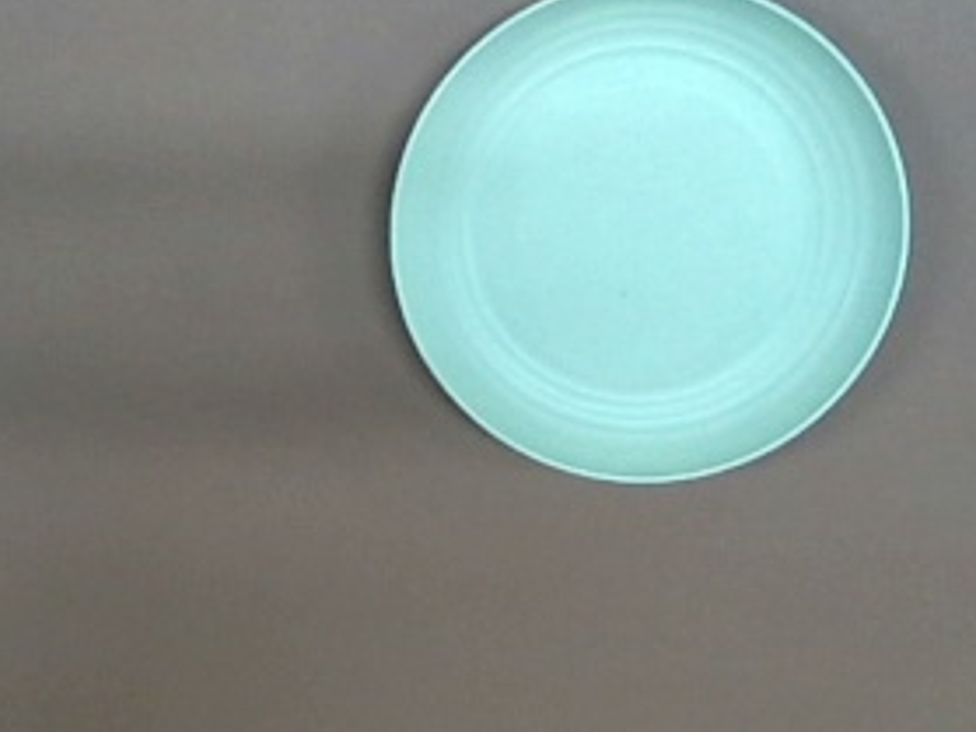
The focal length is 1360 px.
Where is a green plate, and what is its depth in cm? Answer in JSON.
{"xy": [652, 215], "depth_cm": 60.3}
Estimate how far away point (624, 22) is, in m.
0.581
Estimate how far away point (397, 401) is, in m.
0.640
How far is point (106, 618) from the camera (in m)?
0.680
